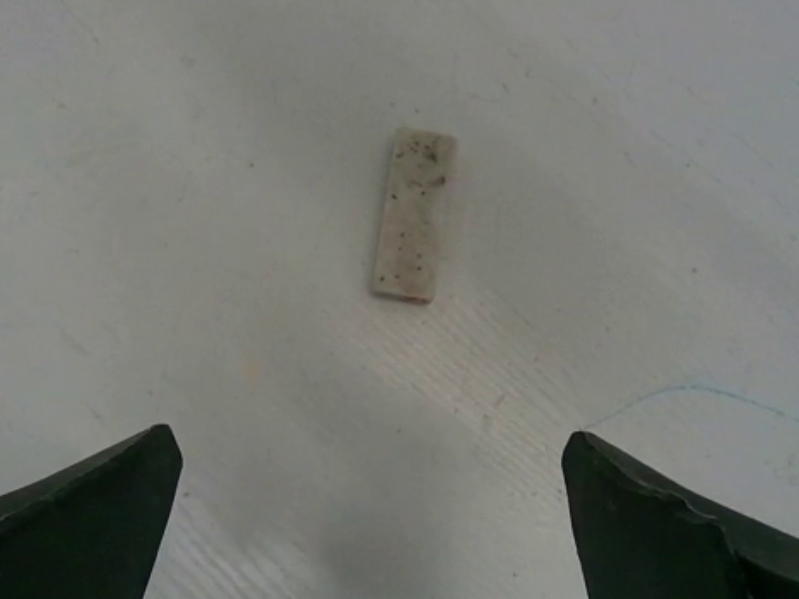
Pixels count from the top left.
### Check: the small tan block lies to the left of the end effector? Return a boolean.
false

